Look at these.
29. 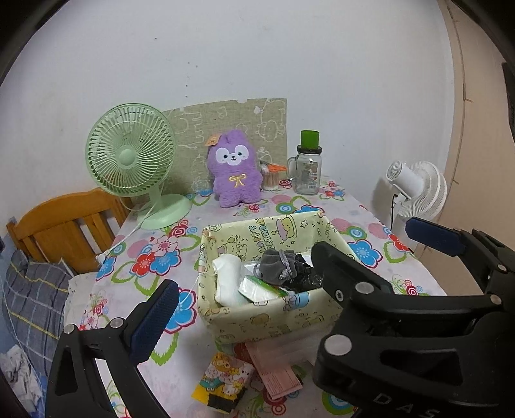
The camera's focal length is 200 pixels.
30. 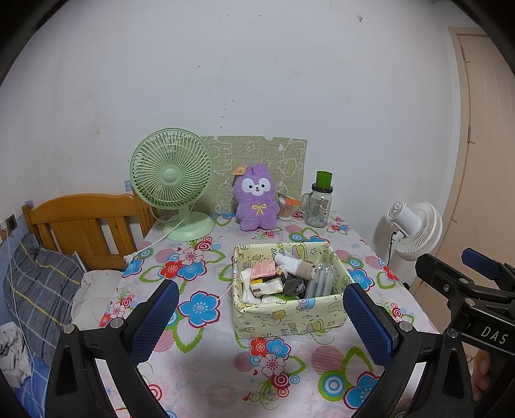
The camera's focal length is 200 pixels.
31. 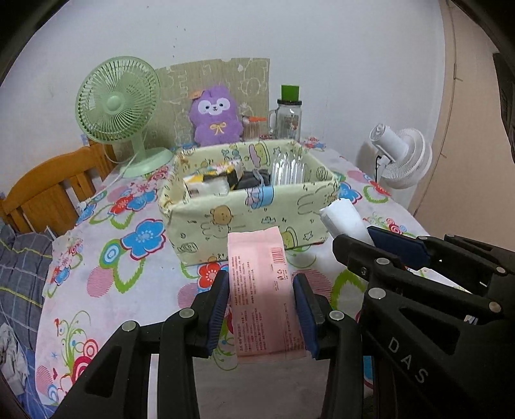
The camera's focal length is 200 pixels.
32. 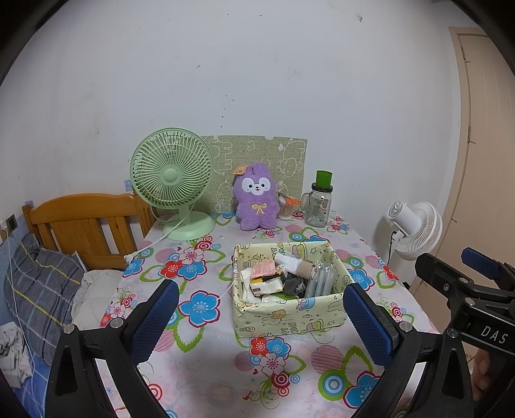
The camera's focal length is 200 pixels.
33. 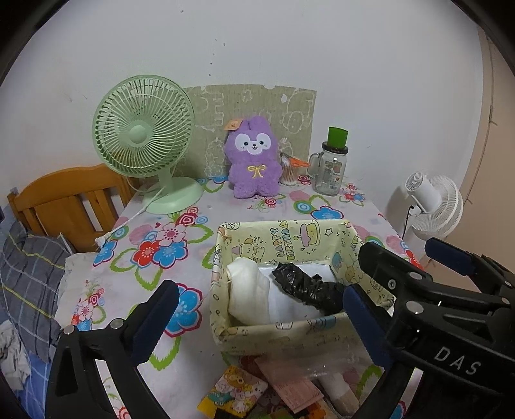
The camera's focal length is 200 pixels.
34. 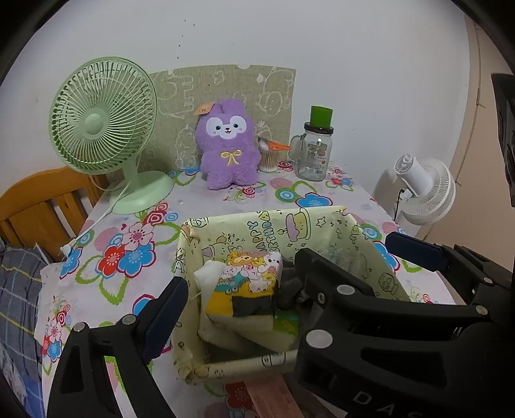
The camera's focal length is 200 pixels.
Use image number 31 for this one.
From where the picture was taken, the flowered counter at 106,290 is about 20cm away.
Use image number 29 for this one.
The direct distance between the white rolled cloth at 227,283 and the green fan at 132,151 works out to 32cm.
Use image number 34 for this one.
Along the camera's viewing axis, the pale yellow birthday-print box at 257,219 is 22cm out.
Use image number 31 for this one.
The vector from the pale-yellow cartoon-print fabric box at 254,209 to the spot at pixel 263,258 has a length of 8cm.
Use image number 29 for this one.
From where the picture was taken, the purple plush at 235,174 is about 51cm away.
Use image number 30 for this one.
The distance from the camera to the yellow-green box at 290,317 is 27cm.
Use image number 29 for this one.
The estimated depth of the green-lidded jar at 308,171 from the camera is 53cm.
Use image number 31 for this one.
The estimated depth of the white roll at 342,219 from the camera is 13cm.
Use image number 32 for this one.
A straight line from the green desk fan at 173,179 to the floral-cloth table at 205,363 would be 39cm long.
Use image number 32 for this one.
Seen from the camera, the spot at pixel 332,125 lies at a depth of 63cm.
